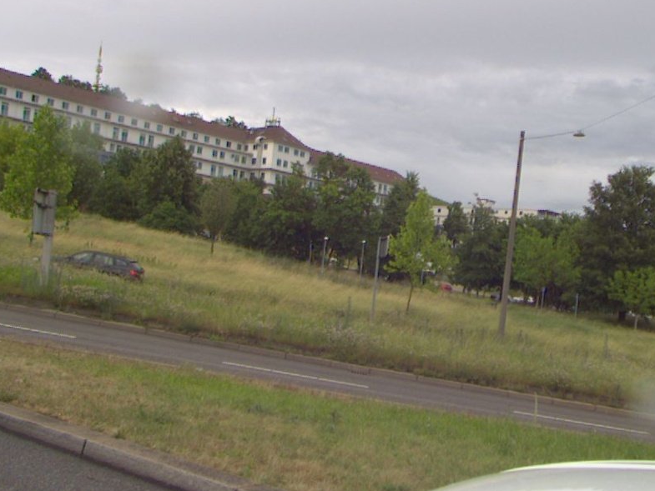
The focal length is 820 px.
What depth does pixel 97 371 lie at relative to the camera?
36.7 ft

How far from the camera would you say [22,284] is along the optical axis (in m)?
21.7

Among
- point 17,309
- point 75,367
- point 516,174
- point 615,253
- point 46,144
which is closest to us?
point 75,367

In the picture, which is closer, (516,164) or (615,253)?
(516,164)

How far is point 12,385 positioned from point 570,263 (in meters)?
64.1

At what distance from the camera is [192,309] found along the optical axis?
70.1 feet

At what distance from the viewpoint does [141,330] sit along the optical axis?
805 inches

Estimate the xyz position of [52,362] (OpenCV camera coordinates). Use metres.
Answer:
(-3.71, 1.55, 11.47)

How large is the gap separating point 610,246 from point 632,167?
26.2ft

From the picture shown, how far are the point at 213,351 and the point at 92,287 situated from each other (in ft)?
16.5

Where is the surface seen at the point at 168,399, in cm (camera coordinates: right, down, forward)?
(-173, 164, 917)

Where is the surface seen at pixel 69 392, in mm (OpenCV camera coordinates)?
(-2627, 1460, 8608)

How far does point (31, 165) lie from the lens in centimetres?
4415

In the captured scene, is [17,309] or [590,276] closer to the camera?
[17,309]

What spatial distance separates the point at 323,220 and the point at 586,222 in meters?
25.1

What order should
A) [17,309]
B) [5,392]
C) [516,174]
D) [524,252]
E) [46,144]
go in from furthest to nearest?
[524,252] > [46,144] > [516,174] > [17,309] > [5,392]

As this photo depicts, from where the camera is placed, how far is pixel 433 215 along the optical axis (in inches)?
1788

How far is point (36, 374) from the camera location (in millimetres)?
9918

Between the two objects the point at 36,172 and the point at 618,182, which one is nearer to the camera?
the point at 36,172

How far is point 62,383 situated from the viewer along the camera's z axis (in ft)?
31.0

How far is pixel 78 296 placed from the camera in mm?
21130

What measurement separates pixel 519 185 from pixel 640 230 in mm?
36312

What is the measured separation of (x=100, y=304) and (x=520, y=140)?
89.4 feet
